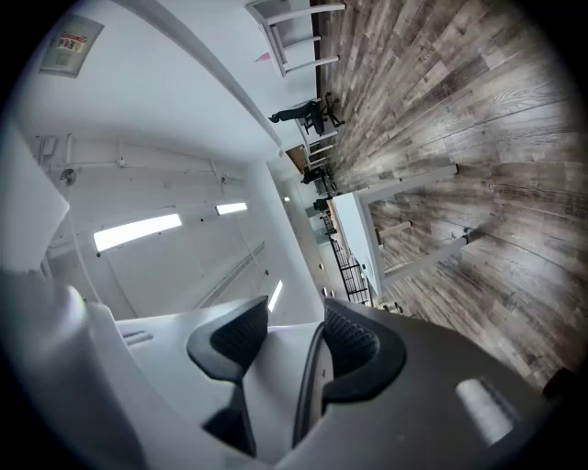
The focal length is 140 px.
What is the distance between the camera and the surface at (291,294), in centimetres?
Close to 565.3 cm.

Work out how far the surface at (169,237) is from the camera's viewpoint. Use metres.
Roughly 1.906 m.

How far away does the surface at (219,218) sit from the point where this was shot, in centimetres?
That's 331.2 cm.

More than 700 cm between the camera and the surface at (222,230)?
no

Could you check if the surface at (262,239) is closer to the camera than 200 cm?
no

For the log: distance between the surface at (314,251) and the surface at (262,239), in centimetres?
About 270.4 cm apart.

